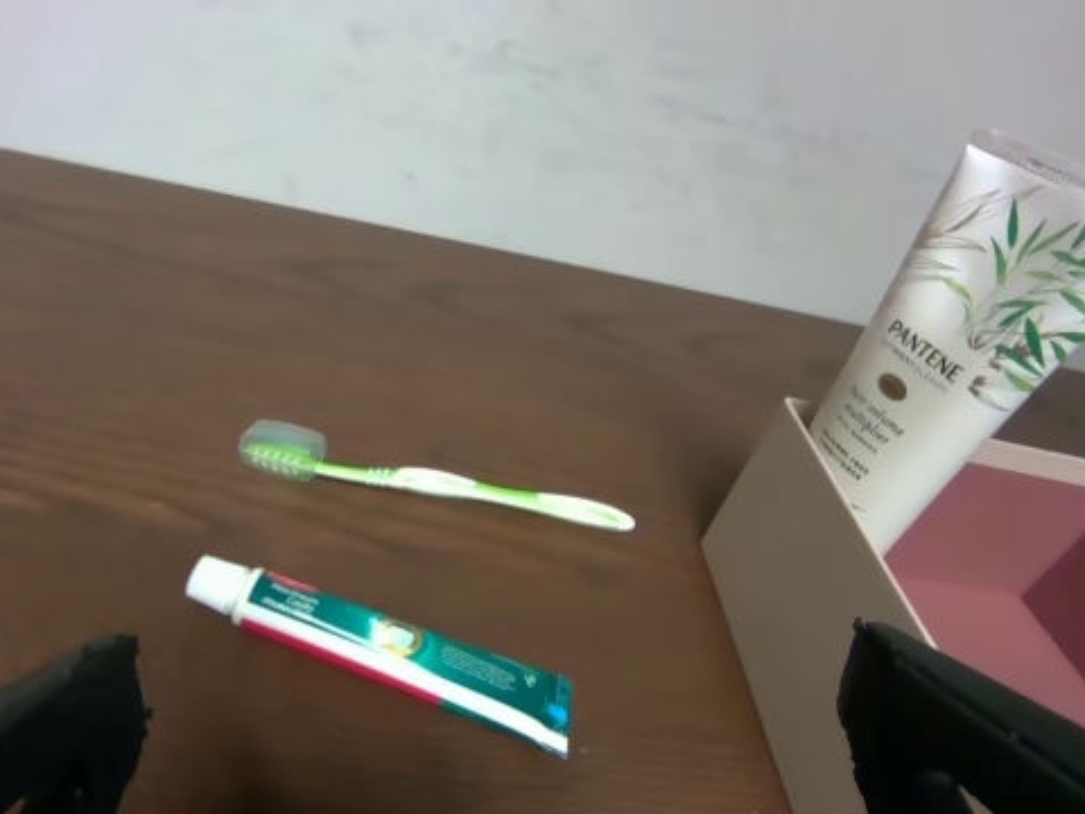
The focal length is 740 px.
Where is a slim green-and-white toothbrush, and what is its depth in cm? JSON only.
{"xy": [283, 448], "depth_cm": 33.3}
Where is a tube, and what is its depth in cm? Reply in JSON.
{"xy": [1043, 240], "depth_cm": 22.2}
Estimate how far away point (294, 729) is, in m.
0.242
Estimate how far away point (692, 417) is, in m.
0.466
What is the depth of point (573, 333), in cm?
51.9
